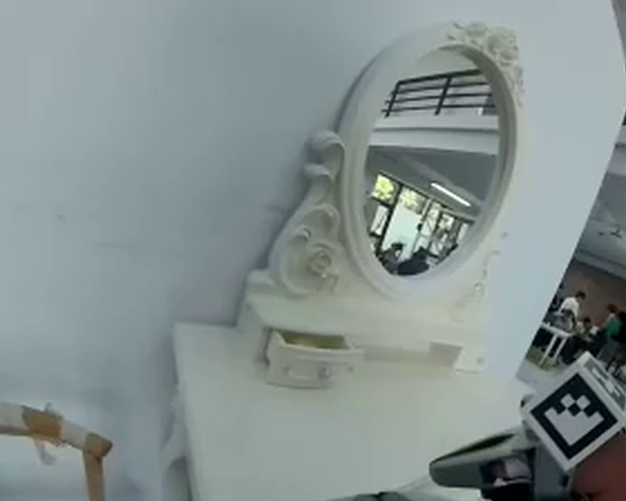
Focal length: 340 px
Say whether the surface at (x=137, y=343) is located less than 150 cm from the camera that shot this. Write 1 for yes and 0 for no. 1
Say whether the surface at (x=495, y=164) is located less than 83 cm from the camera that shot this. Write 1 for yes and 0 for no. 0
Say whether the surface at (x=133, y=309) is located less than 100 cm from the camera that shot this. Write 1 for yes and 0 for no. 1
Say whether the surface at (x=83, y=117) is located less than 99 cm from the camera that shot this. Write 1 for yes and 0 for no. 1
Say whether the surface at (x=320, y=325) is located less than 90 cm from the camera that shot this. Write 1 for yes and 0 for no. 1
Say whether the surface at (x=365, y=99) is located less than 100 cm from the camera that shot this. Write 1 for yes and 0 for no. 1
